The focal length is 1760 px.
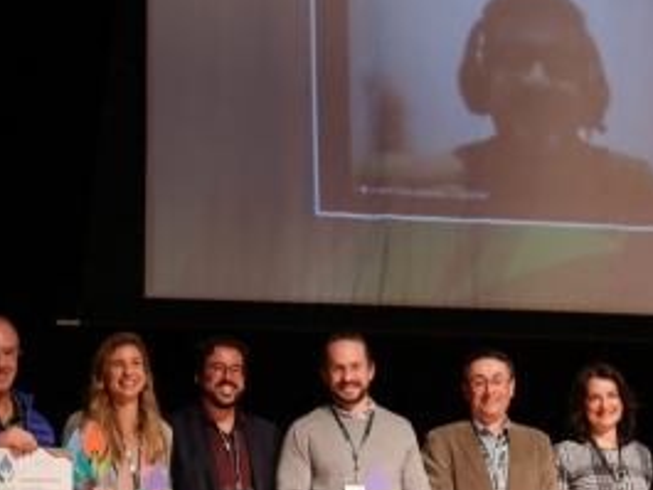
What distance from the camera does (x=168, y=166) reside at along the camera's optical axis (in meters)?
5.34

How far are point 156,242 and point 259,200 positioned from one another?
1.15 ft

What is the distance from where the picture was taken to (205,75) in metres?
5.44

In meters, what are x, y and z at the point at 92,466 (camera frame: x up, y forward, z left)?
(-0.58, 4.54, 0.61)

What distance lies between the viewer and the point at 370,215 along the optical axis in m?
5.48

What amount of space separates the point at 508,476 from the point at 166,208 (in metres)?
1.30

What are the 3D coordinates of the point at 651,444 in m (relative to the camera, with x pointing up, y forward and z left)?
(-0.81, 7.13, -1.33)

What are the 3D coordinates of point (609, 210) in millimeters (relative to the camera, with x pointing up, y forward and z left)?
(111, 5665, -912)

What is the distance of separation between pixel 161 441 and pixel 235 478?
0.87ft

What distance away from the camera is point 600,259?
221 inches

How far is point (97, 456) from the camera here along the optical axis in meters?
4.55

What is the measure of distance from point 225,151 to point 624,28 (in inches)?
54.8

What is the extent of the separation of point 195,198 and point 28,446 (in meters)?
1.26

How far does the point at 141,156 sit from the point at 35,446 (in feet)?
4.65

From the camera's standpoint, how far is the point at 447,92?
219 inches

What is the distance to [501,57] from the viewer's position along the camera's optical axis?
564 centimetres

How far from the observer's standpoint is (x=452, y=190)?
552 cm

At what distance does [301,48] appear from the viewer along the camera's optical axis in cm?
552
